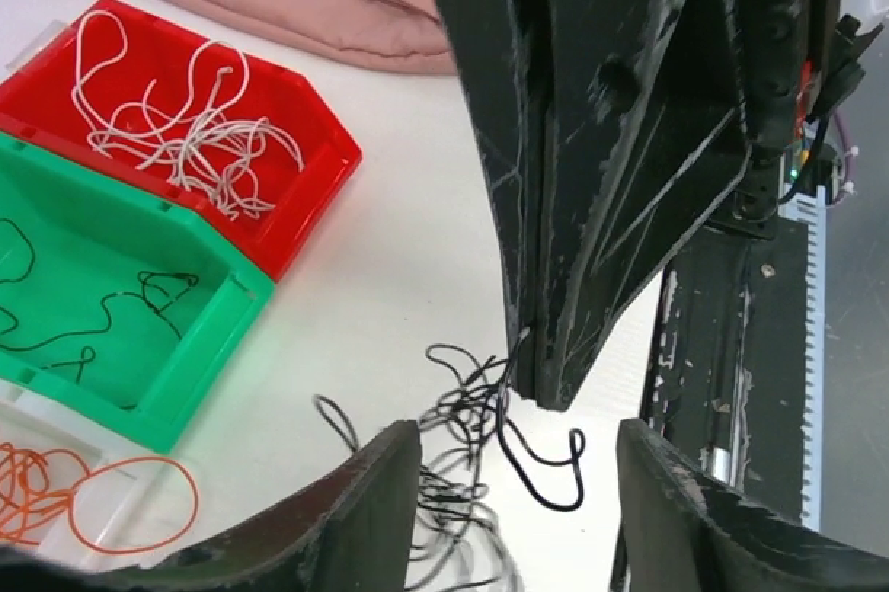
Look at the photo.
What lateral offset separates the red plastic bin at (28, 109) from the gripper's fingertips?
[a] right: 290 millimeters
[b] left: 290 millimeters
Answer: [b] left: 290 millimeters
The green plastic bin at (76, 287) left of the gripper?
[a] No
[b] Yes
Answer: [b] Yes
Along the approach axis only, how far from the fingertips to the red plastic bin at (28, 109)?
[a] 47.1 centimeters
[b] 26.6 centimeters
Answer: [b] 26.6 centimeters
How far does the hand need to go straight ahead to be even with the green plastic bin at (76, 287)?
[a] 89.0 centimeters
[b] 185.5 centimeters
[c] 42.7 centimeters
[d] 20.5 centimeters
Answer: [d] 20.5 centimeters
